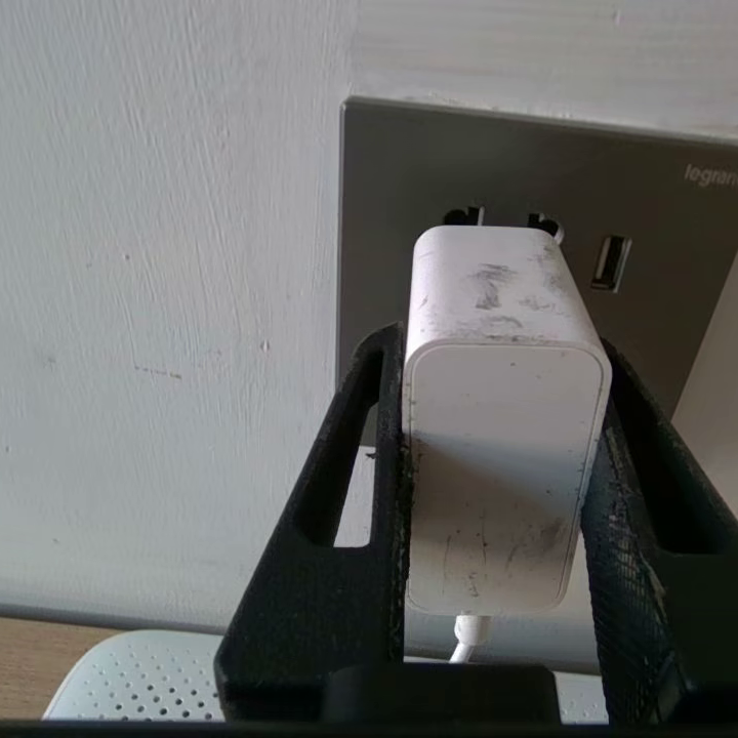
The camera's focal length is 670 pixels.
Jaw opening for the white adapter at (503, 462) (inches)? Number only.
1.1
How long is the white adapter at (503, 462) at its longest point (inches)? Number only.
2.7
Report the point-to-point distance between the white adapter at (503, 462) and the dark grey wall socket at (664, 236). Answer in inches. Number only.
2.9
